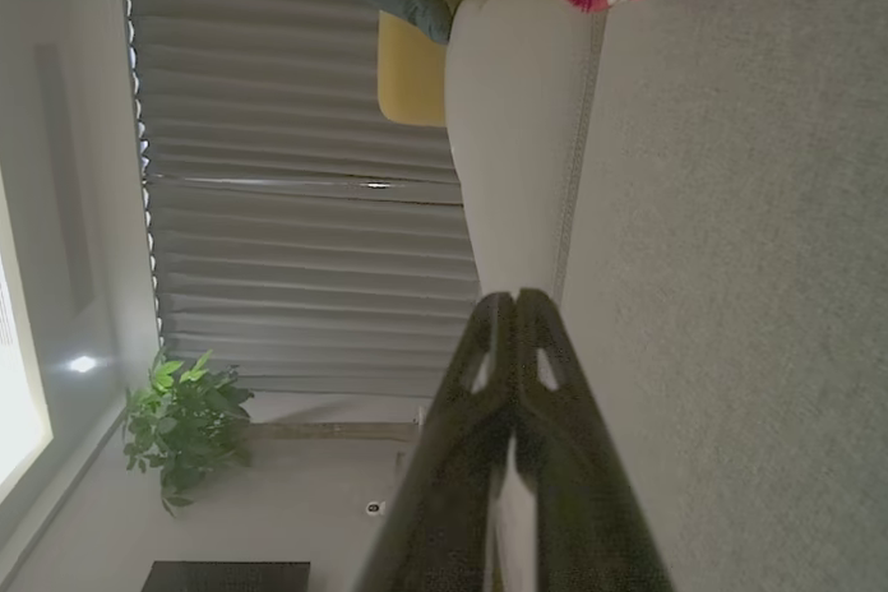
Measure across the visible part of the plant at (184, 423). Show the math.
True size ≈ 64.5 cm
Edge pixels: (148, 377), (220, 469)
Size in the image = sqrt((220 - 148)^2 + (469 - 377)^2) = 117 px
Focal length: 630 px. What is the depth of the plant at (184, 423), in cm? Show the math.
Distance from the camera = focal length * true size / size in the image = 630 * 64.5 / 117 = 347.3 cm
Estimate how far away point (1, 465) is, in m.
2.927
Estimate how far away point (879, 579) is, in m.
0.147
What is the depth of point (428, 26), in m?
2.384
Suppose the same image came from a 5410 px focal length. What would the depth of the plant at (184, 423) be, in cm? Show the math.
Distance from the camera = focal length * true size / size in the image = 5410 * 64.5 / 117 = 2982.4 cm
